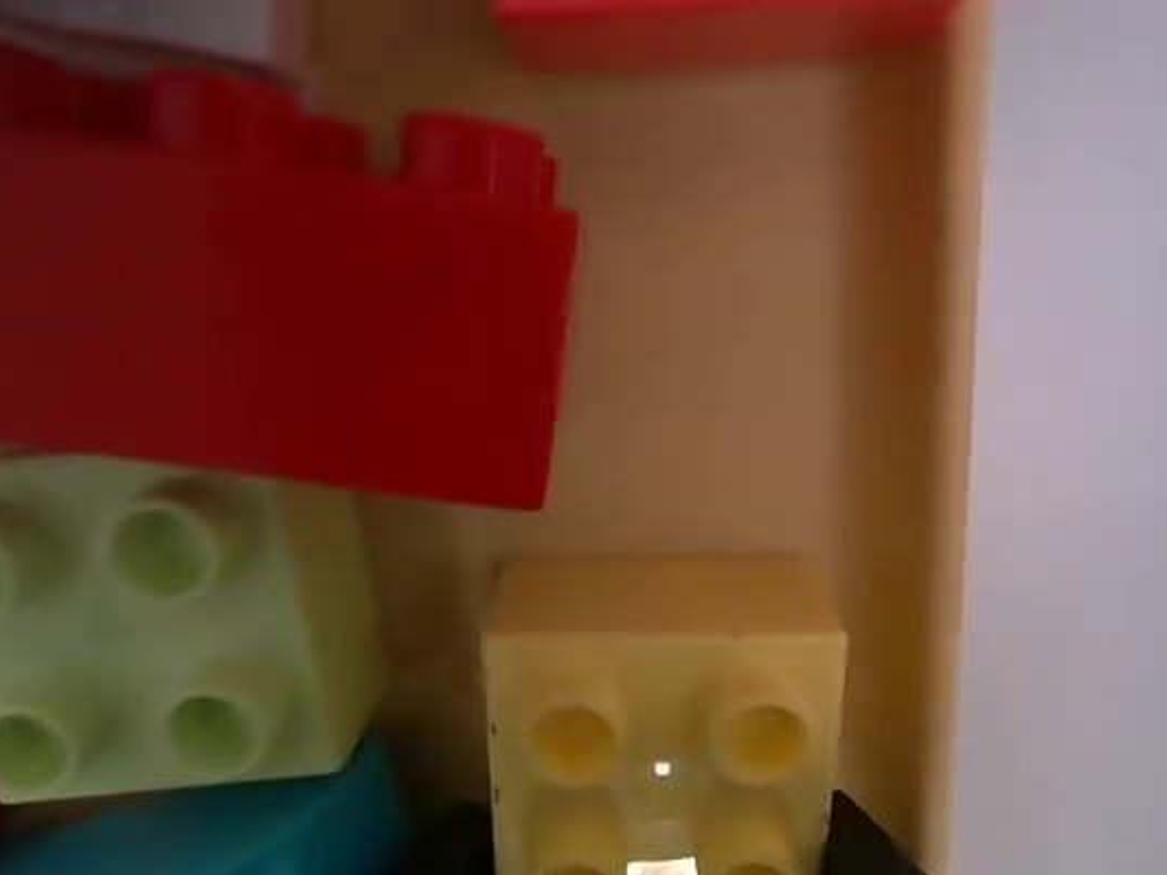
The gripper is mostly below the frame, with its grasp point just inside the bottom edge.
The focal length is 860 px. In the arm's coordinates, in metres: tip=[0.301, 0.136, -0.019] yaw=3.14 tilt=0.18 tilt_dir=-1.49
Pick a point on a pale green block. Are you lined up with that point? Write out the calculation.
Pale green block: pixel (145, 619)
Where the gripper would land: (650, 845)
Offset right in the image ≈ -0.043 m
Offset up in the image ≈ 0.033 m
Image right, in the arm's axes = (cos(yaw), sin(yaw)) = (cos(3.14), sin(3.14)) = (-1.000, 0.002)
Image up, in the arm's axes = (-sin(yaw), cos(yaw)) = (-0.002, -1.000)
Move = offset right · image right + offset up · image up = -0.043 · (-1.000, 0.002) + 0.033 · (-0.002, -1.000) = (0.043, -0.033) m
New position = tip + move = (0.301, 0.136) + (0.043, -0.033) = (0.344, 0.103) m
Distance to move = √(0.043² + (-0.033)²) = 0.054 m
Lined up (within 0.02 m)? 0.054 ≥ 0.02, so no
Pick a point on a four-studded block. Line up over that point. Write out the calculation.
Four-studded block: pixel (667, 799)
Where the gripper would land: (650, 845)
Offset right in the image ≈ 0.001 m
Offset up in the image ≈ 0.015 m
Image right, in the arm's axes = (cos(yaw), sin(yaw)) = (cos(3.14), sin(3.14)) = (-1.000, 0.002)
Image up, in the arm's axes = (-sin(yaw), cos(yaw)) = (-0.002, -1.000)
Move = offset right · image right + offset up · image up = 0.001 · (-1.000, 0.002) + 0.015 · (-0.002, -1.000) = (-0.001, -0.015) m
New position = tip + move = (0.301, 0.136) + (-0.001, -0.015) = (0.300, 0.121) m
Distance to move = √((-0.001)² + (-0.015)²) = 0.015 m
Lined up before the move (within 0.02 m)? 0.015 < 0.02, so yes
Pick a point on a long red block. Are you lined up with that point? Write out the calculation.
Long red block: pixel (257, 319)
Where the gripper would land: (650, 845)
Offset right in the image ≈ -0.024 m
Offset up in the image ≈ 0.058 m
Image right, in the arm's axes = (cos(yaw), sin(yaw)) = (cos(3.14), sin(3.14)) = (-1.000, 0.002)
Image up, in the arm's axes = (-sin(yaw), cos(yaw)) = (-0.002, -1.000)
Move = offset right · image right + offset up · image up = -0.024 · (-1.000, 0.002) + 0.058 · (-0.002, -1.000) = (0.024, -0.058) m
New position = tip + move = (0.301, 0.136) + (0.024, -0.058) = (0.325, 0.078) m
Distance to move = √(0.024² + (-0.058)²) = 0.063 m
Lined up (within 0.02 m)? 0.063 ≥ 0.02, so no
